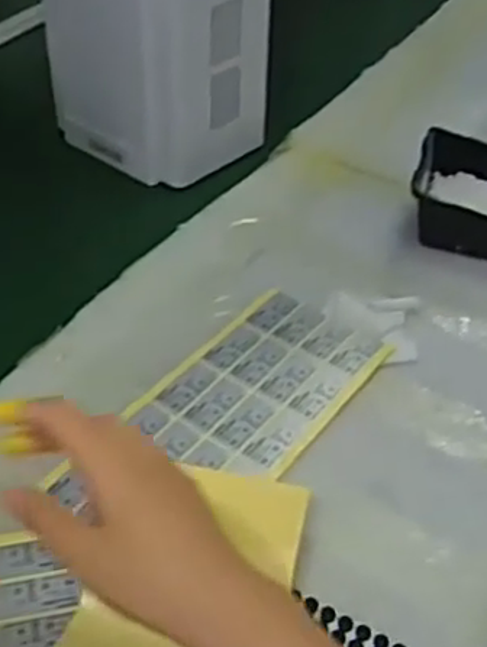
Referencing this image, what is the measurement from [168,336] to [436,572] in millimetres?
267

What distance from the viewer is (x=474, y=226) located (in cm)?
84.7

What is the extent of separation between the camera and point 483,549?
603 mm

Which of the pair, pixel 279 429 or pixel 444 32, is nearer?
pixel 279 429

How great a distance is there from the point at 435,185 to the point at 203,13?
0.268m

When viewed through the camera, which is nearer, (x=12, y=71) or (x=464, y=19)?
(x=12, y=71)

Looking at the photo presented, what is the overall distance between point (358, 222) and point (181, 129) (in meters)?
0.191

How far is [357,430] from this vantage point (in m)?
0.658

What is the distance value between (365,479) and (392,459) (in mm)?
23

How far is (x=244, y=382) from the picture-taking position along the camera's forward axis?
691 mm

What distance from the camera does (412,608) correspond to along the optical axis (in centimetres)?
62.2

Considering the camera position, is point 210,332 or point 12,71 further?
point 12,71

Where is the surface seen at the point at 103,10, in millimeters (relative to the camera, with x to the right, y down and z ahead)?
(-128, -286, 838)

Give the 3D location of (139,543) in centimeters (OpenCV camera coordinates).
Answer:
(-4.7, 9.9, 41.2)

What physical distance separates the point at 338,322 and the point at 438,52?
58.1 centimetres

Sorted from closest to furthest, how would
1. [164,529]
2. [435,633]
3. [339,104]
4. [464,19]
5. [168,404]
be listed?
[164,529] → [435,633] → [168,404] → [339,104] → [464,19]

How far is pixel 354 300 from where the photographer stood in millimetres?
735

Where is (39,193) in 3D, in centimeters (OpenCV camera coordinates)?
(-21.1, -13.5, 95.0)

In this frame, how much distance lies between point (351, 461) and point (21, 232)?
0.466 m

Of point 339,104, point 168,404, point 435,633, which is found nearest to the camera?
point 435,633

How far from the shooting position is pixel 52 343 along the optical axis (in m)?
0.697

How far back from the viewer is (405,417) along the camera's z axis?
67.0cm

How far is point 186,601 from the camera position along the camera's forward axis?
1.338 feet
